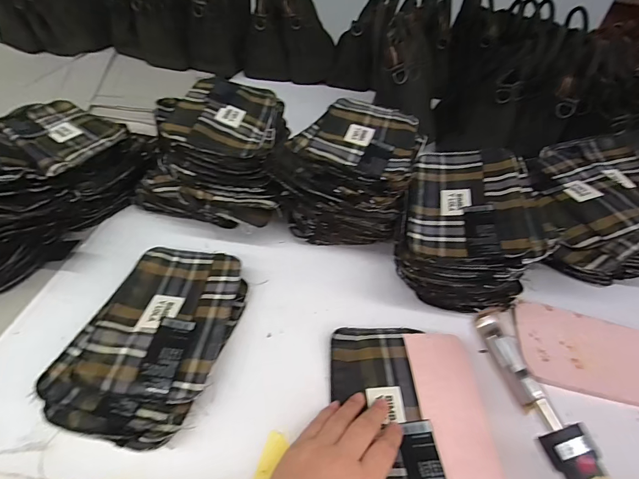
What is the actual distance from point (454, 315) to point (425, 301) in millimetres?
39

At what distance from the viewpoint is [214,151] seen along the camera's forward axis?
0.480 metres

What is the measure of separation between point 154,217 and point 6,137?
9.00 inches

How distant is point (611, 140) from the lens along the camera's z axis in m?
0.609

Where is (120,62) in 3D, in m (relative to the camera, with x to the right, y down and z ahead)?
(-0.503, -0.447, 0.929)

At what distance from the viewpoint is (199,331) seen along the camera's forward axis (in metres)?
0.400

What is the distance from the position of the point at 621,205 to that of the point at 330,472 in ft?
1.638

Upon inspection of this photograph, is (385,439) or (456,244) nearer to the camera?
(385,439)

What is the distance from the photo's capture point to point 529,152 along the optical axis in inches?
27.16

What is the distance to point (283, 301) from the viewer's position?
1.547ft

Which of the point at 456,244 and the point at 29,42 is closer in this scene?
the point at 456,244

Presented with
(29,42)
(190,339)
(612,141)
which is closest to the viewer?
(190,339)

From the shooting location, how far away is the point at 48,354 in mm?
383

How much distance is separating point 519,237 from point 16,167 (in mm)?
593

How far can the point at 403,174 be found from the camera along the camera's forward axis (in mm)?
444

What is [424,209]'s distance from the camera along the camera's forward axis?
465mm

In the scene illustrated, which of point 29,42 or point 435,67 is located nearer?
point 435,67

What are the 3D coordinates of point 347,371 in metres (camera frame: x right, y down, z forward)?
(0.030, 0.145, 0.403)

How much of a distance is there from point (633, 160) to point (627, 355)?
31.3 cm

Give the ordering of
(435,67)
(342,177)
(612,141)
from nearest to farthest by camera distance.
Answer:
(342,177) < (612,141) < (435,67)

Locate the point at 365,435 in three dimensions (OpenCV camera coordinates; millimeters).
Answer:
(41, 172, 322)

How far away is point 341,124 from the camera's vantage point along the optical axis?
0.523 metres

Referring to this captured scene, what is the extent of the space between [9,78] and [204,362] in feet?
3.636
